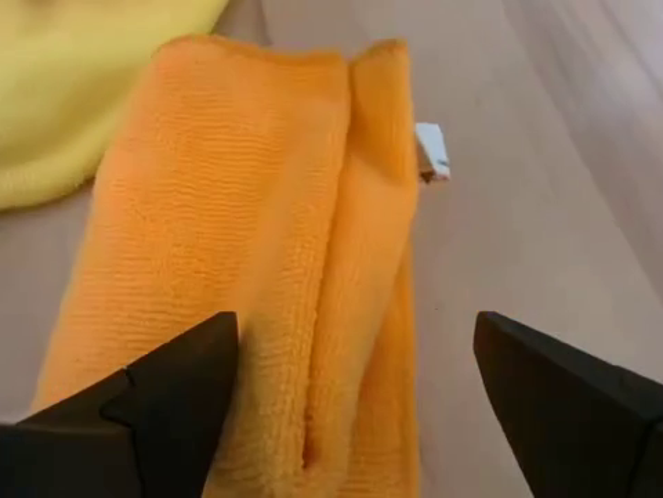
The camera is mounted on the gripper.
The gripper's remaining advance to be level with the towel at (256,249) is 0.023 metres.
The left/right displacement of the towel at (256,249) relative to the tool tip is 0.029 metres to the left.
